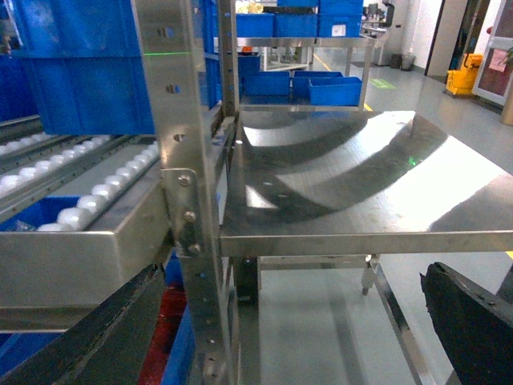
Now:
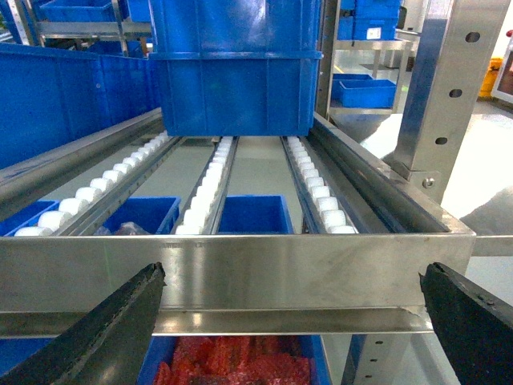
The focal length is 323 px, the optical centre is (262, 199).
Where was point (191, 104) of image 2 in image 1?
[63, 102]
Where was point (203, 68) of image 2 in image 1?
[68, 66]
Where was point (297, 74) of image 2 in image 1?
hidden
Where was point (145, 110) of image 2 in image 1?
hidden
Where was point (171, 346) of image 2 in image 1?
hidden
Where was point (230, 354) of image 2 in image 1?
hidden
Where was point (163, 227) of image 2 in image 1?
hidden
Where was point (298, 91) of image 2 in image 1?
hidden
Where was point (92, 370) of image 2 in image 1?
on the gripper
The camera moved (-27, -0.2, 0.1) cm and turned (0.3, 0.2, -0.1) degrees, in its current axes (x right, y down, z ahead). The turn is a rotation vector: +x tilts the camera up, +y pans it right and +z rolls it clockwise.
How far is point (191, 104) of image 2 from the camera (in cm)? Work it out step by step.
Match in image 1: (63, 102)
Lens distortion: small
With the camera's turn undone = (63, 102) rotated by (-0.3, -0.2, 0.1) degrees = (62, 103)
Disparity in x = 62 - 191 = -129 px
Pixels from centre = 62 - 262 = -200 px
Depth = (focal length × move right - pixels from centre × move ahead) / disparity = (323 × (-27) - (-200) × 0.1) / (-129) = (-8721 - (-20)) / (-129) = -8701 / (-129) = 67.4 cm
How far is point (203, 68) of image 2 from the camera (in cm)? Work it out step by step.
Match in image 1: (68, 66)
Lens distortion: small
With the camera's turn undone = (68, 66) rotated by (-0.3, -0.2, 0.1) degrees = (67, 67)
Disparity in x = 67 - 203 = -136 px
Pixels from centre = 67 - 262 = -195 px
Depth = (focal length × move right - pixels from centre × move ahead) / disparity = (323 × (-27) - (-195) × 0.1) / (-136) = (-8721 - (-19.5)) / (-136) = -8701.5 / (-136) = 64.0 cm
